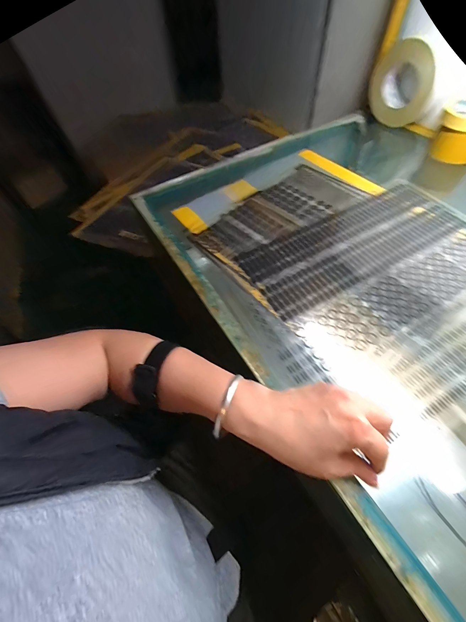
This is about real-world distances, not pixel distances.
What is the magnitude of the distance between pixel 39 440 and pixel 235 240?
1.147ft

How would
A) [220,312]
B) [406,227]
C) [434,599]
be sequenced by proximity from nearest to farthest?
[434,599] < [220,312] < [406,227]

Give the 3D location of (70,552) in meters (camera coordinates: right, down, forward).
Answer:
(-0.089, 0.132, 0.147)

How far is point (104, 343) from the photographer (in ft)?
0.929

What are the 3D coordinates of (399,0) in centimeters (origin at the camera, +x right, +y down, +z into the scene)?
(31.9, -59.4, 51.6)

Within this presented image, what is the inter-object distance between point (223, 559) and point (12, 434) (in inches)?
12.25

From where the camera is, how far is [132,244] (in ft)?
2.751

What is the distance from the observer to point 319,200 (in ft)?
1.580

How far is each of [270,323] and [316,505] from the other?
0.278m

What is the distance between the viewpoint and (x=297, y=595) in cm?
35.9

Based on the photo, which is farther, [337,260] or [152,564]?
[337,260]

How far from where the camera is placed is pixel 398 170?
0.662 metres

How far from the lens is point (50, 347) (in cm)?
25.7

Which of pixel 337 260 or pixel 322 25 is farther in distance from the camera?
pixel 322 25

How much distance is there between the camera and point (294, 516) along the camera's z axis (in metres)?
0.382

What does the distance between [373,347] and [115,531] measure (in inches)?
11.65

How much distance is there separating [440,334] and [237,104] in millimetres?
1173

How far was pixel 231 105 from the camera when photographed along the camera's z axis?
1079mm

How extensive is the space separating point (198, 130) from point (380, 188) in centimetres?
87.2

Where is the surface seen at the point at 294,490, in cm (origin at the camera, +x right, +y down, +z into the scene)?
(8.8, 25.7, 38.6)

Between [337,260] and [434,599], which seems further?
[337,260]

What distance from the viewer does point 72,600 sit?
138 millimetres

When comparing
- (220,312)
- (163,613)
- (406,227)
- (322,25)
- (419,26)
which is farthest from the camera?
(322,25)
